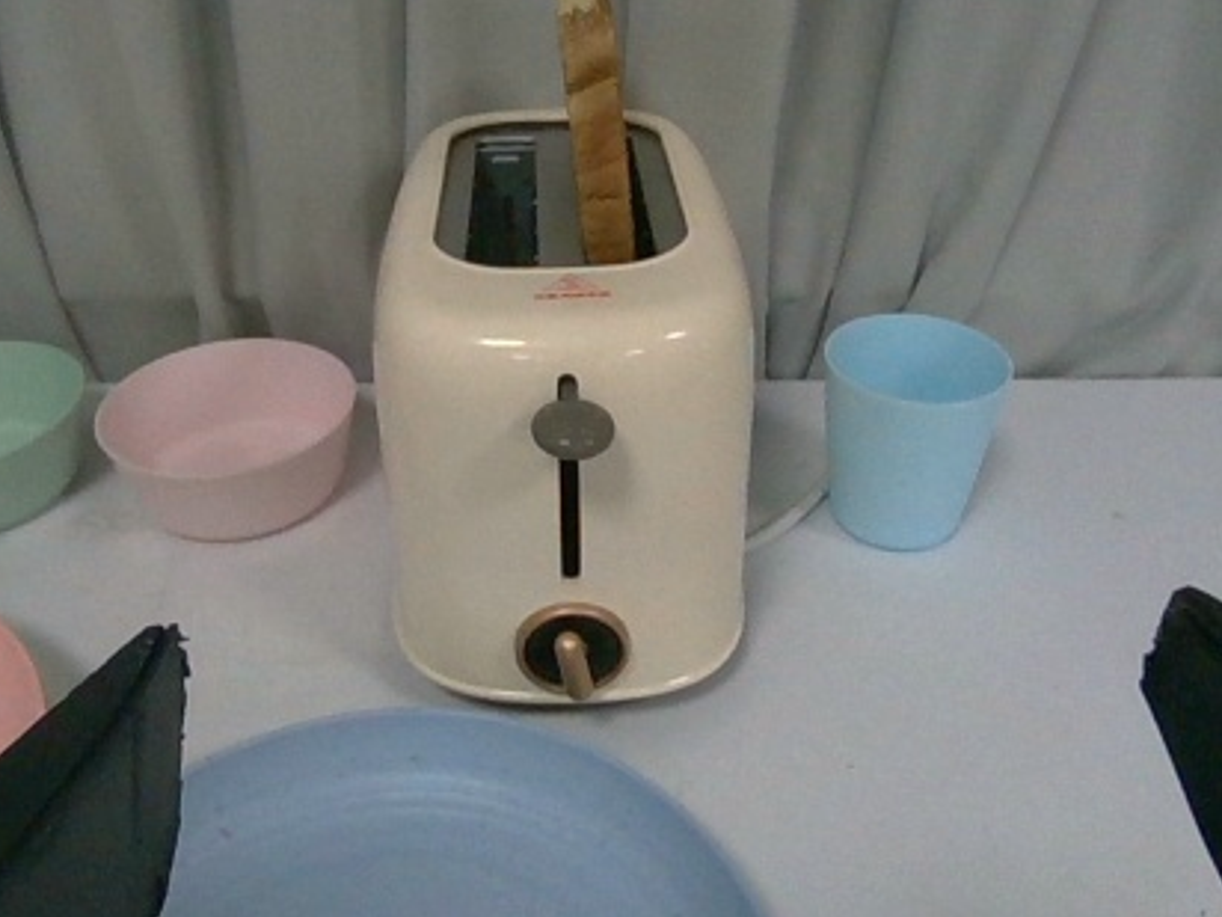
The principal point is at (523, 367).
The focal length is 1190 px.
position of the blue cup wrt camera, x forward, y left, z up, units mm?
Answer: (456, -153, -15)
